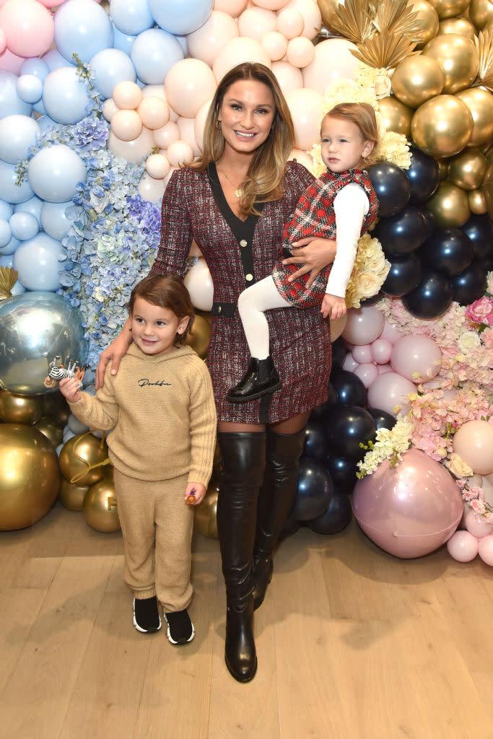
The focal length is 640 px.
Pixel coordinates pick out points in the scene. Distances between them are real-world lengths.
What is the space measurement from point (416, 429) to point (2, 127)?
6.72ft

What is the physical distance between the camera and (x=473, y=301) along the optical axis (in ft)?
9.00

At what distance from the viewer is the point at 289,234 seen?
1857mm

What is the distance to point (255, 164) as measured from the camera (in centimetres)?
197

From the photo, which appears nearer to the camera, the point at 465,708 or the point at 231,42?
the point at 465,708

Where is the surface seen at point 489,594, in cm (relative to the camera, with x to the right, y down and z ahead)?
(90, 83, 236)

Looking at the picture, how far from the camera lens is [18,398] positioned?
2.76 meters

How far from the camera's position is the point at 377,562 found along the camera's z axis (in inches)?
99.6

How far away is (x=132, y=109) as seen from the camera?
251 centimetres

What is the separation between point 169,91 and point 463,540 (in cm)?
210

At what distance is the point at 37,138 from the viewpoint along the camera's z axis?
2.50m

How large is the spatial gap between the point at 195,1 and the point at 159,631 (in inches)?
89.5

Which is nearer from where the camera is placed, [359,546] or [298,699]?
[298,699]

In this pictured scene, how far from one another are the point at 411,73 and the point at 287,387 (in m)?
1.28

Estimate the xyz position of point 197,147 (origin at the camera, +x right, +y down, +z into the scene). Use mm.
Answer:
(-196, -887, 2549)

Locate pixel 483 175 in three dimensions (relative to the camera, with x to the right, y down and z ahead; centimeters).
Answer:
(93, -77, 252)

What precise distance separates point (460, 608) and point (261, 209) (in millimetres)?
1564

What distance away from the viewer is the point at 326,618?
87.7 inches

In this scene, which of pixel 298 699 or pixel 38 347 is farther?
pixel 38 347

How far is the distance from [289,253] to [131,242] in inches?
34.9

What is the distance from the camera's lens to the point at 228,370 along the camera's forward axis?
6.51 feet
